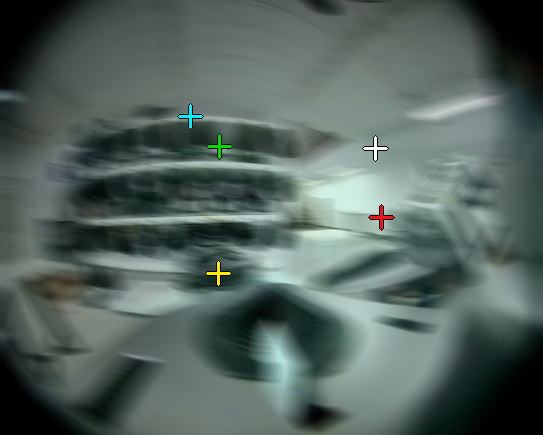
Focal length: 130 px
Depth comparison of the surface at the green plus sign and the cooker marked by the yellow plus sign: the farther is the surface at the green plus sign.
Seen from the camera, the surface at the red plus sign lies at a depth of 10 ft.
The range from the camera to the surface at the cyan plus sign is 3 ft.
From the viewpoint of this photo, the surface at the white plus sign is 8 ft away.
